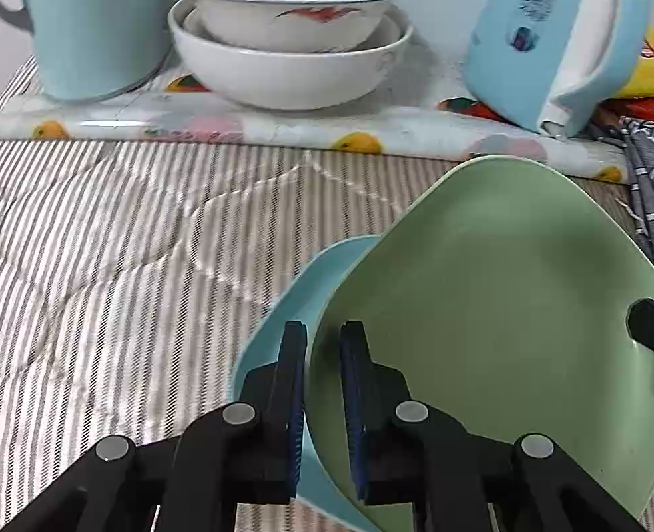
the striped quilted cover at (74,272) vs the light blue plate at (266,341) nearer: light blue plate
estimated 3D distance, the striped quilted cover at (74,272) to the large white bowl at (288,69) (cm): 18.8
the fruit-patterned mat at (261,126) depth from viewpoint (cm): 27.8
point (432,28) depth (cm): 39.8
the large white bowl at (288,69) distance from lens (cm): 23.5
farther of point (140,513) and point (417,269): point (417,269)
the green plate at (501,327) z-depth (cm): 15.1
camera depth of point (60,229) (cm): 23.8
